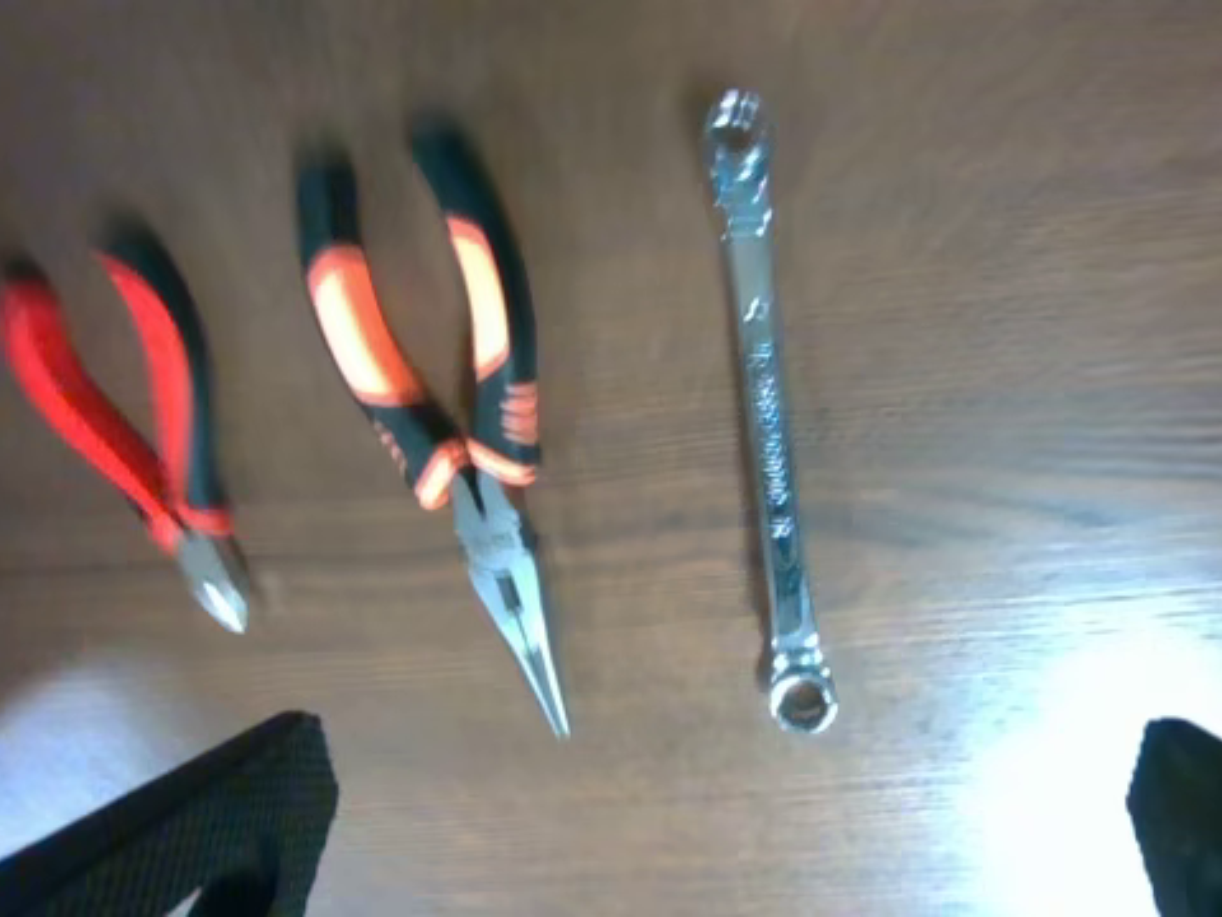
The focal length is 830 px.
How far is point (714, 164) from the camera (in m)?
0.211
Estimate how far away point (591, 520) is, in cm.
23.3
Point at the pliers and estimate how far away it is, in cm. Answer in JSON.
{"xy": [459, 467], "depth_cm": 21.8}
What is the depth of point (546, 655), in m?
0.231
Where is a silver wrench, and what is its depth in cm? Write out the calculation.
Location: (803, 701)
Endpoints: (731, 90), (806, 732)
Span in pixels = sqrt((806 - 731)^2 + (732 - 90)^2) = 646 px
Physical span ≈ 17.7 cm
Depth = focal length * physical span / span in pixels = 830 * 17.7 / 646 = 22.7 cm
